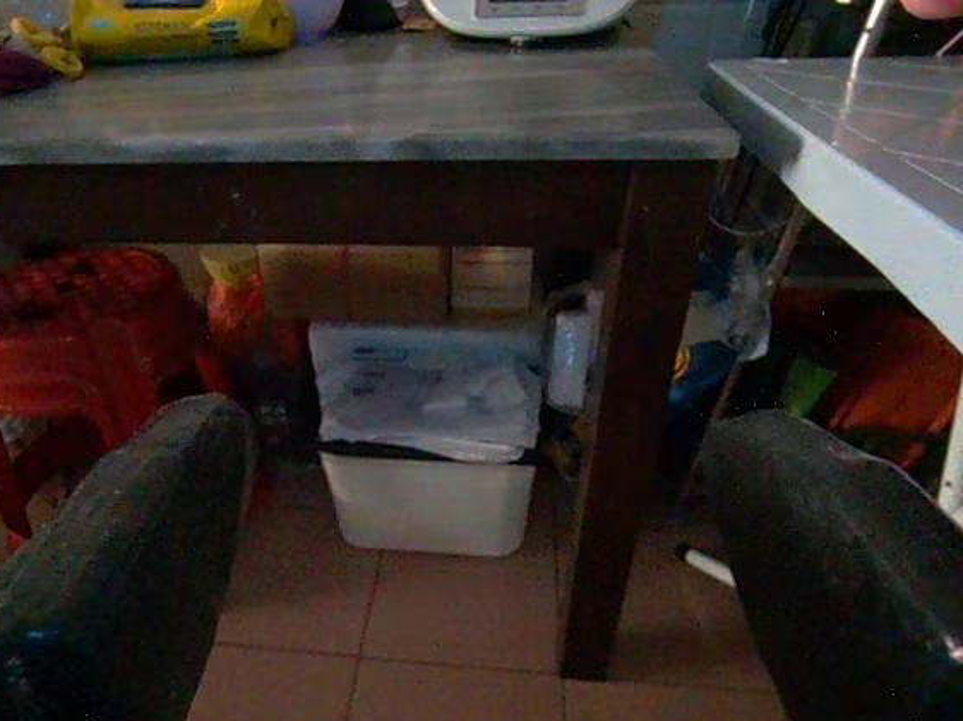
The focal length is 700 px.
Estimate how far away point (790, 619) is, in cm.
7.9
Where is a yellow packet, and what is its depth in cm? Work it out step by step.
Position in the image: (112, 29)
Edge pixels: (71, 30), (292, 30)
Size in the image = 292 - 71 = 221 px
Physical size ≈ 25.1 cm
Depth = focal length × physical size / size in the image = 700 × 25.1 / 221 = 79.5 cm
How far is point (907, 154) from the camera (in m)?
0.44
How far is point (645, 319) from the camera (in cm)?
59.2
